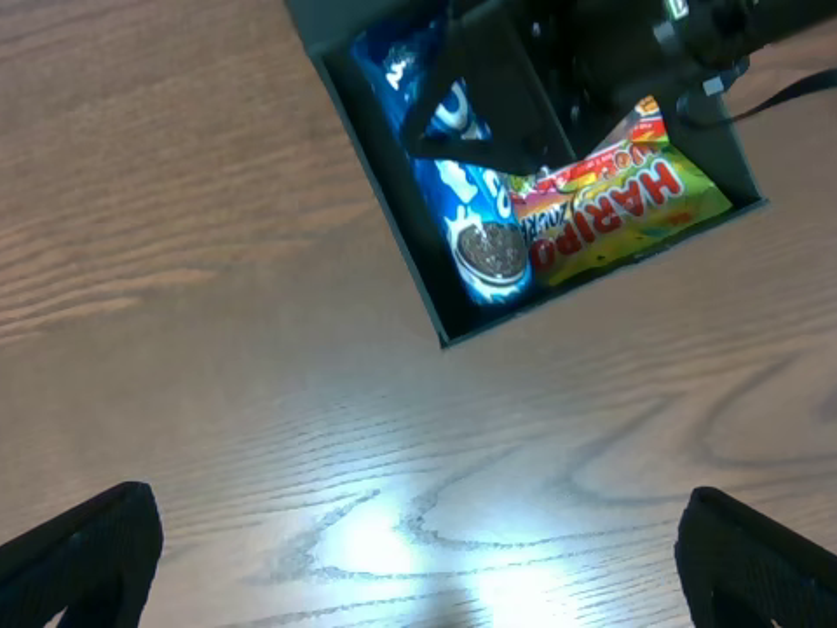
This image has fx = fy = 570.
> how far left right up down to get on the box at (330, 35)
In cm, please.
Translate 4.7 cm to the left and 7.3 cm up.
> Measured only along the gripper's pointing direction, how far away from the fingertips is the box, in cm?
28.4 cm in the pointing direction.
